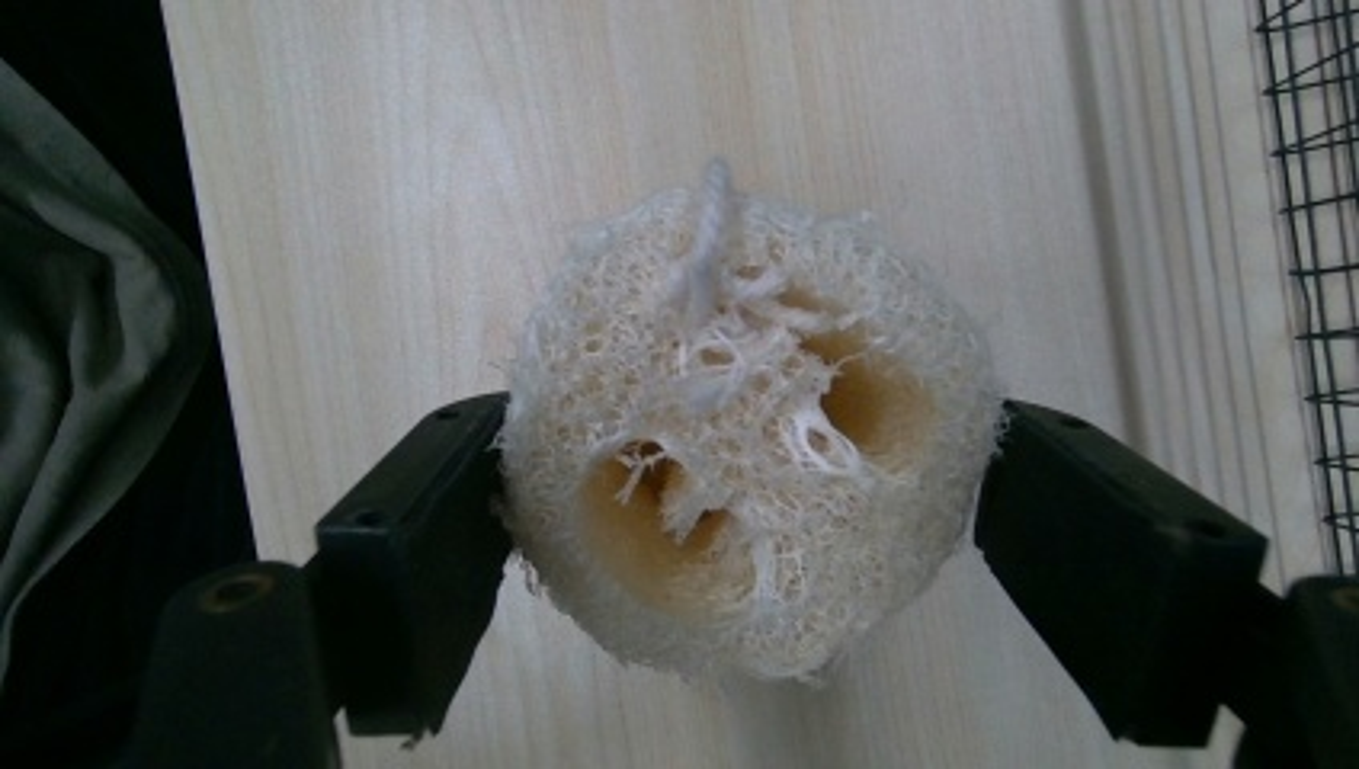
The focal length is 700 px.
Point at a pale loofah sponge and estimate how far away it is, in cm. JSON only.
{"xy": [748, 440], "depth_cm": 7.1}
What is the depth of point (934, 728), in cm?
15.9
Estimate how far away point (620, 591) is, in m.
0.07
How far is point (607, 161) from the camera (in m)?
0.16
